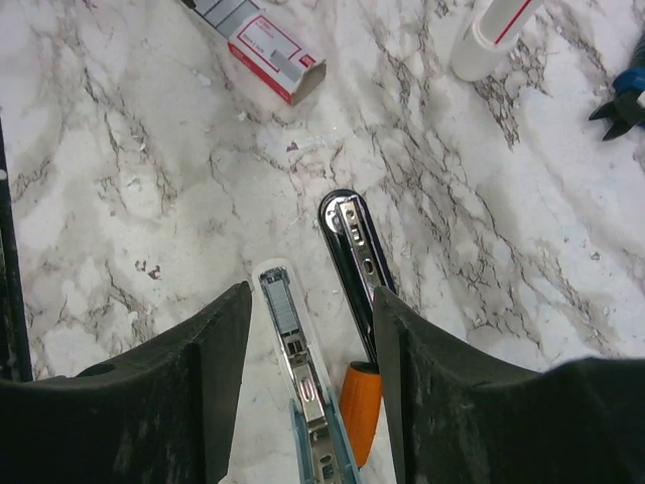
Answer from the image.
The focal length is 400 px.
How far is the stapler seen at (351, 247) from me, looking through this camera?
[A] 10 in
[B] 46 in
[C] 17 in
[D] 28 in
A
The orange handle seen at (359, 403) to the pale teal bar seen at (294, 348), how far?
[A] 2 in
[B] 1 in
A
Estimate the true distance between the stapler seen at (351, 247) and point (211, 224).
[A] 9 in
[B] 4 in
B
